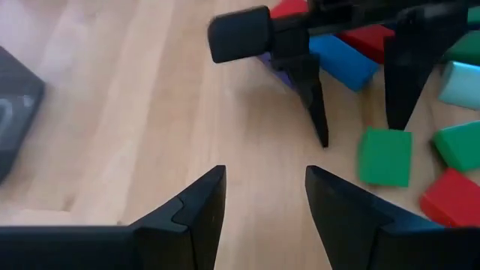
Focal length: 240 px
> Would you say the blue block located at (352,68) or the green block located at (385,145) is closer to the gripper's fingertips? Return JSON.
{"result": "green block"}
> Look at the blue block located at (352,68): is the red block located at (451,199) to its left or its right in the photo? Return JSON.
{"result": "right"}
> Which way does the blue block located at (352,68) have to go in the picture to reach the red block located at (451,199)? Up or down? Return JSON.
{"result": "down"}
